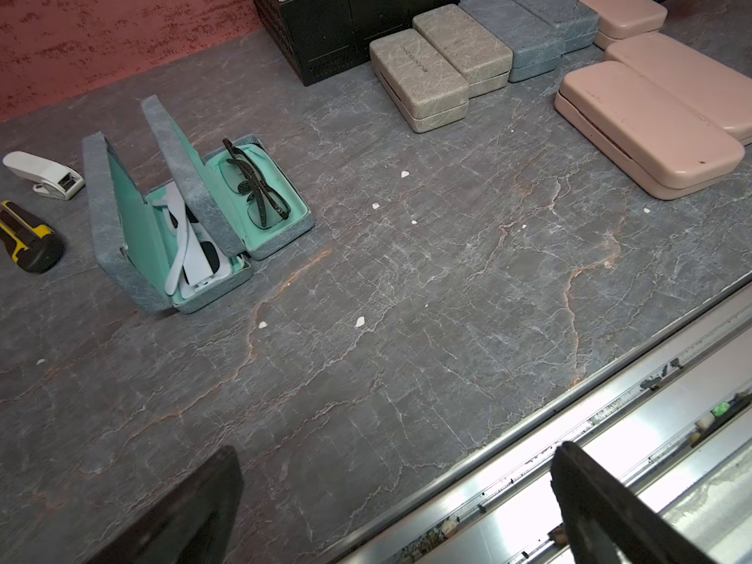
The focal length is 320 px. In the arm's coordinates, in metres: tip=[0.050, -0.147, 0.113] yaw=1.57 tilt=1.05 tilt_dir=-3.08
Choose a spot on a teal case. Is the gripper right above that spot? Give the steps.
Teal case: at (123, 216)
Going straight down, the gripper lands at: (416, 478)
Offset right in the picture ≈ -0.208 m
Offset up in the picture ≈ 0.156 m
Picture right, in the arm's axes = (cos(yaw), sin(yaw)) = (cos(1.57), sin(1.57)) = (0.001, 1.000)
Picture up, in the arm's axes = (-sin(yaw), cos(yaw)) = (-1.000, 0.001)
Move = offset right * picture right + offset up * picture up = -0.208 * (0.001, 1.000) + 0.156 * (-1.000, 0.001) = (-0.156, -0.208) m
Target = tip + move = (0.050, -0.147) + (-0.156, -0.208) = (-0.106, -0.355) m
Length of the move = sqrt((-0.156)^2 + (-0.208)^2) = 0.260 m
Lined up (within 0.02 m)? 0.260 >= 0.02, so no
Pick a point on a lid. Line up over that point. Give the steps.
Lid: at (677, 145)
Going straight down, the gripper lands at: (416, 478)
Offset right in the picture ≈ 0.226 m
Offset up in the picture ≈ 0.217 m
Picture right, in the arm's axes = (cos(yaw), sin(yaw)) = (cos(1.57), sin(1.57)) = (0.001, 1.000)
Picture up, in the arm's axes = (-sin(yaw), cos(yaw)) = (-1.000, 0.001)
Move = offset right * picture right + offset up * picture up = 0.226 * (0.001, 1.000) + 0.217 * (-1.000, 0.001) = (-0.217, 0.226) m
Target = tip + move = (0.050, -0.147) + (-0.217, 0.226) = (-0.167, 0.079) m
Length of the move = sqrt((-0.217)^2 + 0.226^2) = 0.313 m
Lined up already (within 0.02 m)? 0.313 >= 0.02, so no
